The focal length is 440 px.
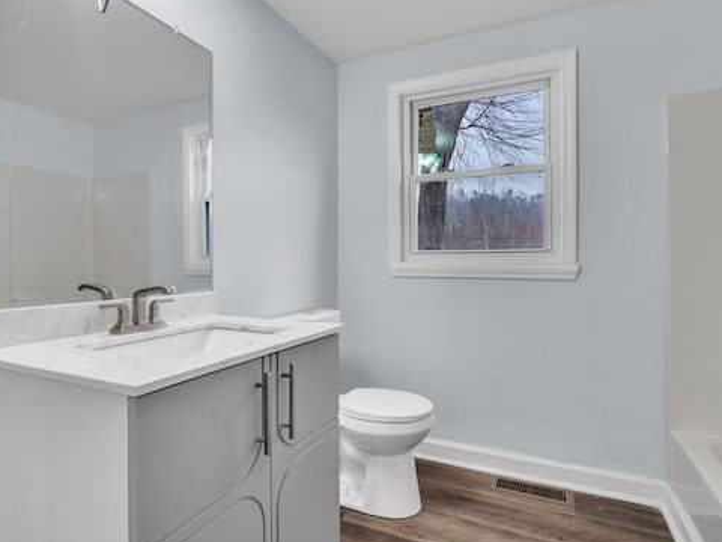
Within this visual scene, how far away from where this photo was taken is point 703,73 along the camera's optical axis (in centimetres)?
194

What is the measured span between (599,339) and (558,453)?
1.98ft

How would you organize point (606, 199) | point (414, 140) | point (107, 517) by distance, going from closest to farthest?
point (107, 517) → point (606, 199) → point (414, 140)

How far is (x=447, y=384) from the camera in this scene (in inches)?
96.4

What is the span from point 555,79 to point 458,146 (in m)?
0.57

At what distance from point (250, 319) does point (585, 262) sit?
161 cm

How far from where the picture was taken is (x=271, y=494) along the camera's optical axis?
116 centimetres

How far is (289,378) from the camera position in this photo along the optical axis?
3.94 feet

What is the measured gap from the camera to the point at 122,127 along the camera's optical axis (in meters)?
1.38

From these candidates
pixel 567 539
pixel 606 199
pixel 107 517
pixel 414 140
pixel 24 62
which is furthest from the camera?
pixel 414 140

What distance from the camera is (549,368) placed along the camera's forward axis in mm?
2249

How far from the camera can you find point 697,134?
1.89 m

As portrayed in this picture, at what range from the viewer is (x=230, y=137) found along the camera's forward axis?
1803 mm

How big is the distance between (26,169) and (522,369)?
7.26ft

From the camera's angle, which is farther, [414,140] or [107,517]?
[414,140]

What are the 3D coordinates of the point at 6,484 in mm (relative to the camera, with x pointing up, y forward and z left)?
(-473, 966, 789)

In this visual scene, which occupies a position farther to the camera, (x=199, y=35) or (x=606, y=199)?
(x=606, y=199)

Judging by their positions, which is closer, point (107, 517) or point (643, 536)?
point (107, 517)

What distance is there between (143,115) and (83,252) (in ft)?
1.68

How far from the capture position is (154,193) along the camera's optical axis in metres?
1.50

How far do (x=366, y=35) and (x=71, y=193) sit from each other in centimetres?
175

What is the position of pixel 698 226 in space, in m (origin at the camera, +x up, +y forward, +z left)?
(0.19, 1.91, -1.43)

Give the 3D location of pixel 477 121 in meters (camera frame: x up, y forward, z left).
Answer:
(0.83, 2.44, -0.64)
